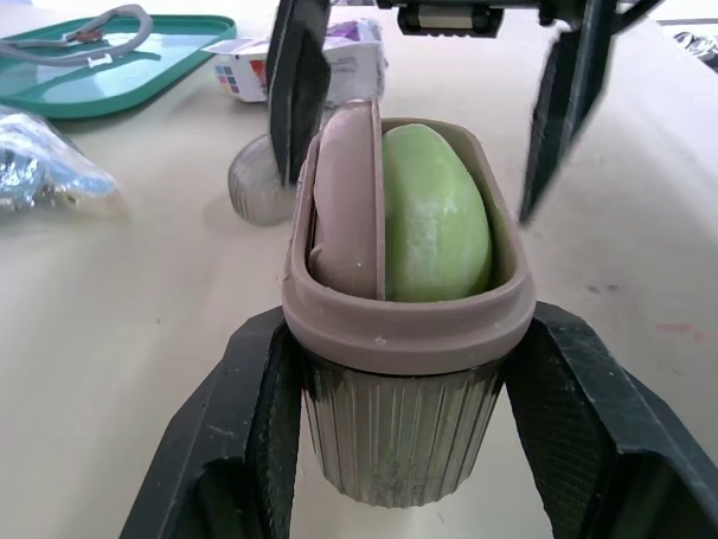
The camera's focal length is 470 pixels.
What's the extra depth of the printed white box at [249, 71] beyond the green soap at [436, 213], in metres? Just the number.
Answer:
0.232
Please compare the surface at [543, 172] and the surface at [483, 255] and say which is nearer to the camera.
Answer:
surface at [483, 255]
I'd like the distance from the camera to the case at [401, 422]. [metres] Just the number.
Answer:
0.078
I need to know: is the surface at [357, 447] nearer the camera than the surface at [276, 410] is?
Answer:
nope
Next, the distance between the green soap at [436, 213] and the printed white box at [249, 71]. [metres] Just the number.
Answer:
0.275
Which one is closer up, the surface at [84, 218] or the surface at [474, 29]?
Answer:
surface at [474, 29]
